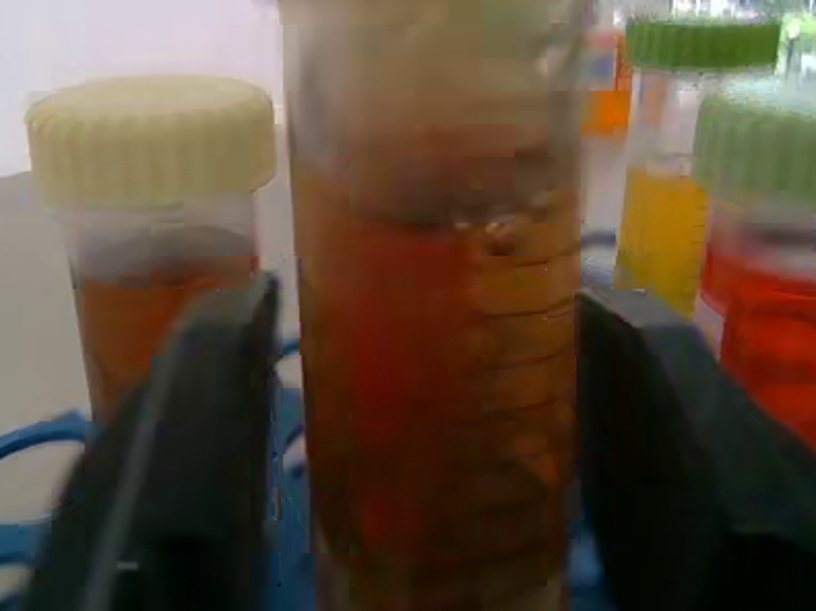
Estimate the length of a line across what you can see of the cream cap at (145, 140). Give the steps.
Actual size ≈ 3.4 cm
Opposite edges: (30, 145), (274, 136)
Size in pixels = √((274 - 30)² + (145 - 136)²) = 244 px
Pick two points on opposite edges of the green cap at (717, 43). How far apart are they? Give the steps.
Actual size ≈ 3.3 cm
Opposite edges: (626, 43), (777, 43)
Size in pixels = 777 - 626 = 151 px
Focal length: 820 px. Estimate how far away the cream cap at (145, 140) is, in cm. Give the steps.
Distance from the camera = focal length × actual size / size in pixels = 820 × 3.4 / 244 = 11.4 cm
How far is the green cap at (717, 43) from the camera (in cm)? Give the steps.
Distance from the camera = focal length × actual size / size in pixels = 820 × 3.3 / 151 = 17.9 cm
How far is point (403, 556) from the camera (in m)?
0.08
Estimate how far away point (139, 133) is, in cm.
10.5
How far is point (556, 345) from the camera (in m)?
0.08
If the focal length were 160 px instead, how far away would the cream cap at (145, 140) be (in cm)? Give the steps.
Distance from the camera = focal length × actual size / size in pixels = 160 × 3.4 / 244 = 2.2 cm
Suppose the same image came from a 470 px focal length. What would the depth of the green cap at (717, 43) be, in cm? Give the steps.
Distance from the camera = focal length × actual size / size in pixels = 470 × 3.3 / 151 = 10.3 cm
